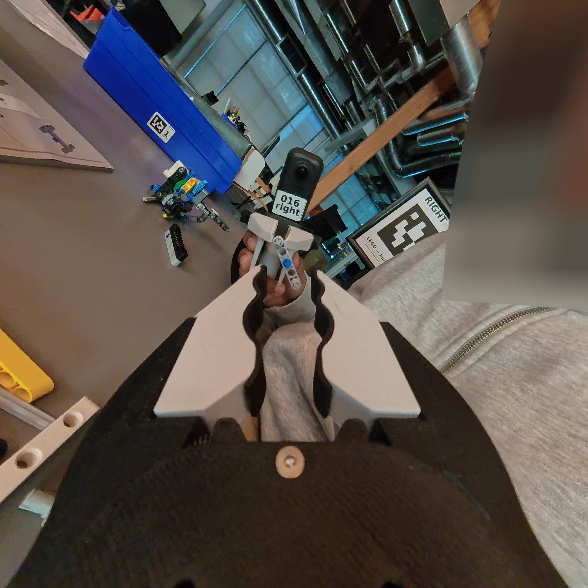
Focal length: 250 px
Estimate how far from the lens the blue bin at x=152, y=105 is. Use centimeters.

About 43.7 centimeters.

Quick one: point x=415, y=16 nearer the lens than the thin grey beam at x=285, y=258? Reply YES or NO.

NO.

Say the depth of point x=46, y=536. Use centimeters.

About 4.4 centimeters.

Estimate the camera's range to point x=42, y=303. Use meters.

About 0.121 meters.

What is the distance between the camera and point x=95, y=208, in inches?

About 7.9 inches.

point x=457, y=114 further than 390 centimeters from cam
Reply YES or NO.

NO.

